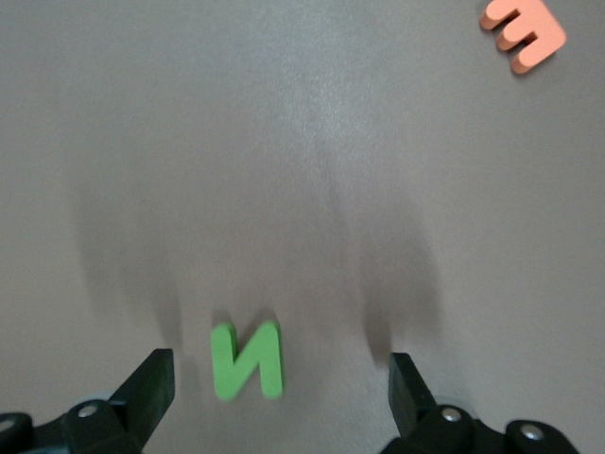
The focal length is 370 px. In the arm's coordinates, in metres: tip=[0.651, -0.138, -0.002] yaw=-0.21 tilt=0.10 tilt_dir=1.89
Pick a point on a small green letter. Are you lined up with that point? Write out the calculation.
Small green letter: at (233, 368)
Spot straight below the gripper: (282, 369)
Gap right in the image ≈ -0.021 m
Gap up in the image ≈ 0.002 m
Image right, in the arm's axes = (cos(yaw), sin(yaw)) = (cos(-0.21), sin(-0.21)) = (0.978, -0.208)
Image up, in the arm's axes = (-sin(yaw), cos(yaw)) = (0.208, 0.978)
Move = gap right * image right + gap up * image up = -0.021 * (0.978, -0.208) + 0.002 * (0.208, 0.978) = (-0.020, 0.006) m
Target = tip + move = (0.651, -0.138) + (-0.020, 0.006) = (0.631, -0.132) m
Length of the move = sqrt((-0.020)^2 + 0.006^2) = 0.021 m
Lined up (within 0.02 m)? 0.021 >= 0.02, so no
